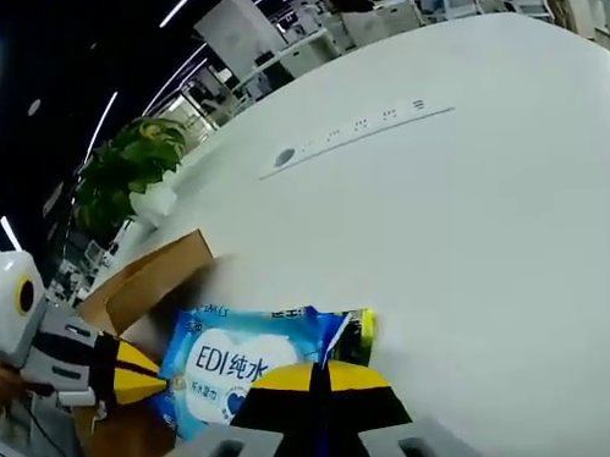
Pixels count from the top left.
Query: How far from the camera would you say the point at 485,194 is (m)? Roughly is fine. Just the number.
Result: 0.16
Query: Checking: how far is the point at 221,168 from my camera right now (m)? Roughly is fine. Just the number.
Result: 0.58
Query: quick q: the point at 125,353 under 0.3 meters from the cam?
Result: yes
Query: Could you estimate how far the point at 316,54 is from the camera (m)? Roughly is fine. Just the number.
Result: 2.39
